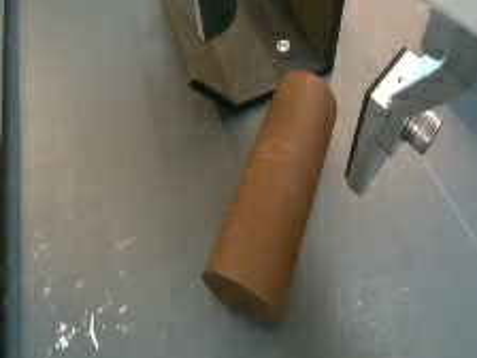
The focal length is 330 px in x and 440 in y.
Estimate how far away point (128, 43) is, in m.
0.26
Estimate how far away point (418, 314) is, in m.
0.17
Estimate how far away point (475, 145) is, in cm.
21.9
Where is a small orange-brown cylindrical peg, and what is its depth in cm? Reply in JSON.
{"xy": [250, 265], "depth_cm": 14.5}
